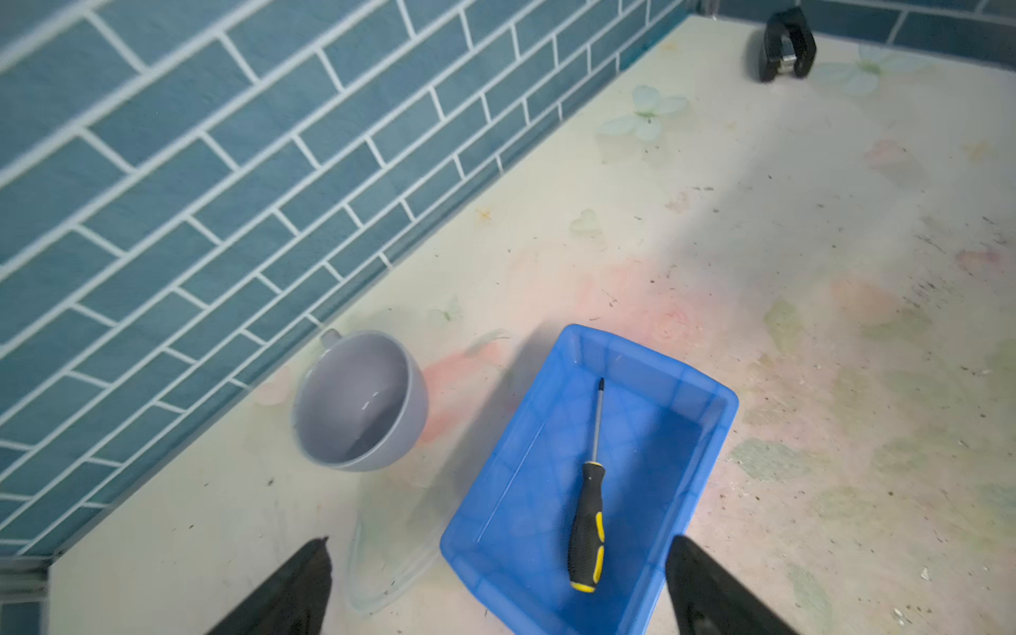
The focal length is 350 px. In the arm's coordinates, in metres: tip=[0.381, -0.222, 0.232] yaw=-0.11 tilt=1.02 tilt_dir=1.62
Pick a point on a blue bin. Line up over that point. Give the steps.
Blue bin: at (668, 411)
Where the gripper would land: (565, 557)
Error right in the picture ≈ 0.100 m
Error up in the picture ≈ 0.101 m
Picture right, in the arm's axes = (cos(yaw), sin(yaw)) = (cos(-0.11), sin(-0.11)) = (0.994, -0.110)
Picture up, in the arm's axes = (-sin(yaw), cos(yaw)) = (0.110, 0.994)
Move = error right × picture right + error up × picture up = 0.100 × (0.994, -0.110) + 0.101 × (0.110, 0.994) = (0.111, 0.089) m
Goal = tip + move = (0.381, -0.222) + (0.111, 0.089) = (0.492, -0.133) m
Distance to move = √(0.111² + 0.089²) = 0.142 m
Already lined up (within 0.02 m)? 0.142 ≥ 0.02, so no
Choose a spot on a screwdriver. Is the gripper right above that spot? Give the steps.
Screwdriver: at (587, 527)
Where the gripper would land: (565, 557)
Error right in the picture ≈ 0.019 m
Error up in the picture ≈ 0.018 m
Picture right, in the arm's axes = (cos(yaw), sin(yaw)) = (cos(-0.11), sin(-0.11)) = (0.994, -0.110)
Picture up, in the arm's axes = (-sin(yaw), cos(yaw)) = (0.110, 0.994)
Move = error right × picture right + error up × picture up = 0.019 × (0.994, -0.110) + 0.018 × (0.110, 0.994) = (0.021, 0.016) m
Goal = tip + move = (0.381, -0.222) + (0.021, 0.016) = (0.402, -0.206) m
Distance to move = √(0.021² + 0.016²) = 0.026 m
Lined up (within 0.02 m)? 0.026 ≥ 0.02, so no
